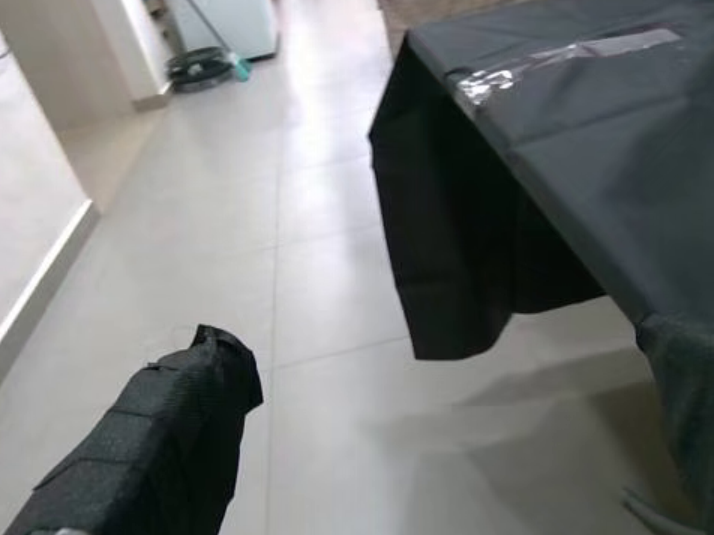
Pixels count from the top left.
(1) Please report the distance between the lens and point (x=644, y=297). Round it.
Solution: Approximately 9 inches.
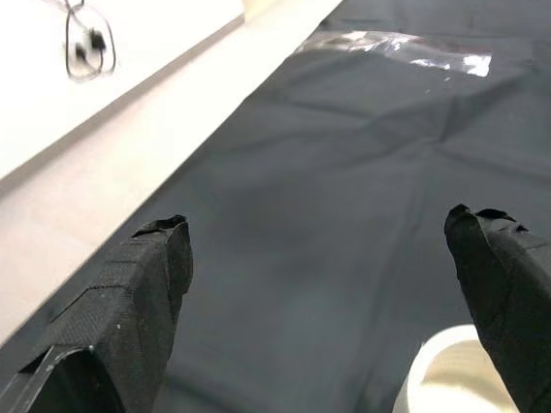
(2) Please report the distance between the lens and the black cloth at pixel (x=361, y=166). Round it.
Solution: Approximately 13 inches.
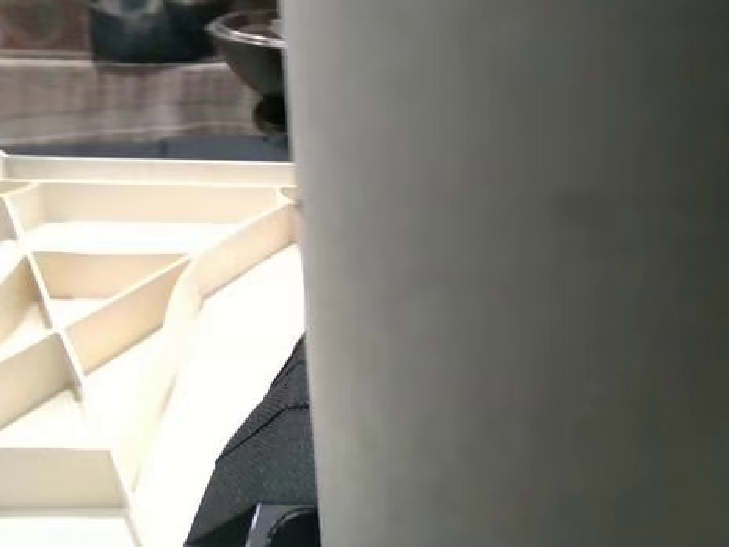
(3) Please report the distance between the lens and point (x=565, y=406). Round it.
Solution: Approximately 2 inches.
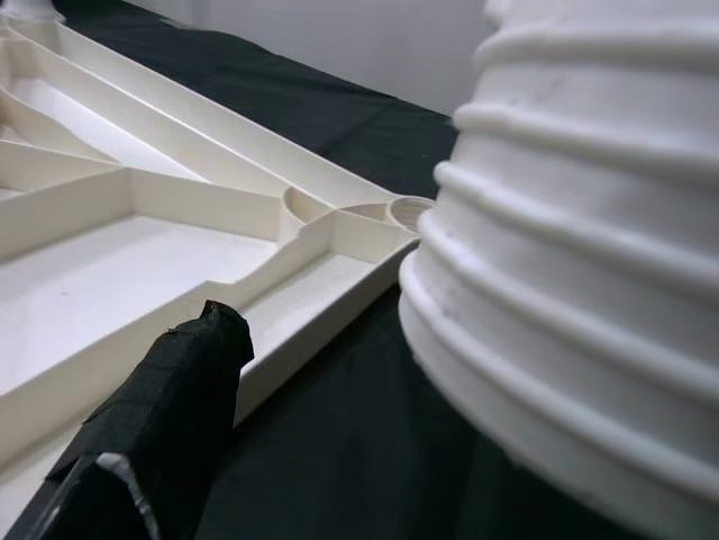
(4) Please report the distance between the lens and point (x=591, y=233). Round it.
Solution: Approximately 3 inches.
